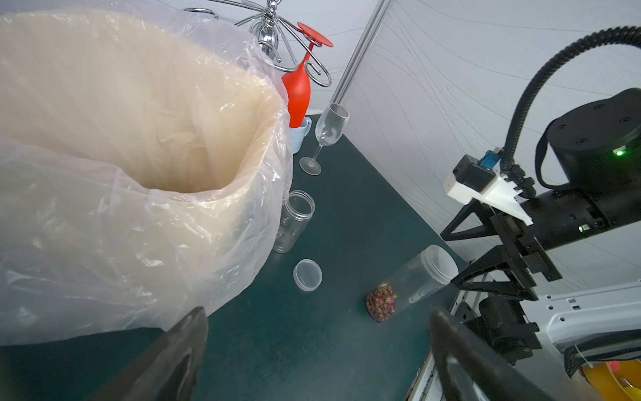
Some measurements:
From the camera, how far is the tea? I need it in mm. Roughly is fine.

416 mm

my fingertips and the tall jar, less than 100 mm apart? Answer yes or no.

no

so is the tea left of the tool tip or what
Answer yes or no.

no

